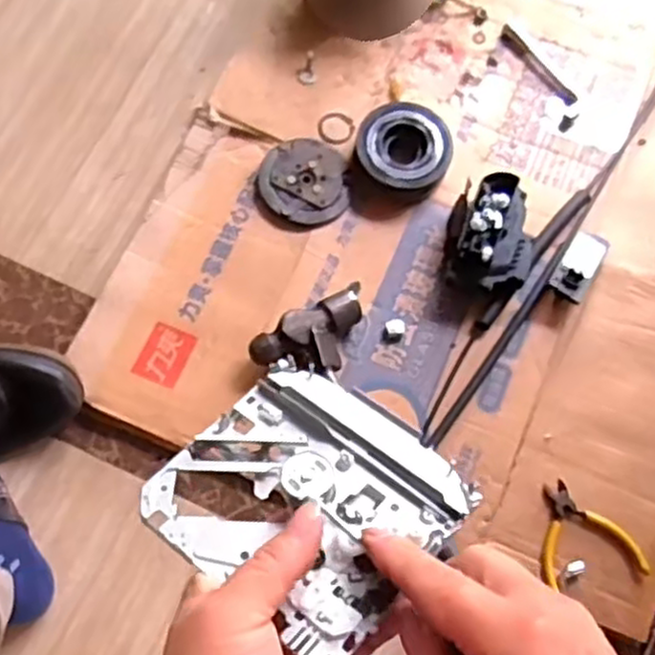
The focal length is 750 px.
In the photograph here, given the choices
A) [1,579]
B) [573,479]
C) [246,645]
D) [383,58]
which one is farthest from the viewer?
[383,58]

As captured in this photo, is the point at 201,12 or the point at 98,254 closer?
the point at 98,254

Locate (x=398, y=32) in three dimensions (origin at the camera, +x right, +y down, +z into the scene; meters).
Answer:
(0.083, -0.342, 0.937)

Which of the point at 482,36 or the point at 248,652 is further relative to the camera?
the point at 482,36

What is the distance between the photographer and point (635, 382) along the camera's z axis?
76.4 cm

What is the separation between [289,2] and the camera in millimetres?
957

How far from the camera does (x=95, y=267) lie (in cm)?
81.9

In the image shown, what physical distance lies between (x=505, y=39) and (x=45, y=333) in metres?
0.635

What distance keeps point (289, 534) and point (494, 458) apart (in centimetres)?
48.5

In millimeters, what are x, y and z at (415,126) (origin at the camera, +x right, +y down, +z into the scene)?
(95, -215, 852)

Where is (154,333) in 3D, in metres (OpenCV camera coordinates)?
(-0.180, 0.008, 0.776)

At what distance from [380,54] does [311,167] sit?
18.8 centimetres

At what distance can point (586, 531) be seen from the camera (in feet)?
2.335

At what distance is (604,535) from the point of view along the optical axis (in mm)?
710

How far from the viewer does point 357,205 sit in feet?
2.769

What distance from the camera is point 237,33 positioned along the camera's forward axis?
0.941 m

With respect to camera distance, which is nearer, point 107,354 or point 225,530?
point 225,530

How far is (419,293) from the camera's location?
819mm

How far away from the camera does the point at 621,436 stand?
752 mm

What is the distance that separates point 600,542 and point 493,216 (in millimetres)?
340

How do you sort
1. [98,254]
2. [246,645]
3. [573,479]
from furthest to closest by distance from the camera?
[98,254] > [573,479] > [246,645]

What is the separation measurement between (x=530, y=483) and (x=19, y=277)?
579mm

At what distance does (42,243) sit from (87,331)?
0.129m
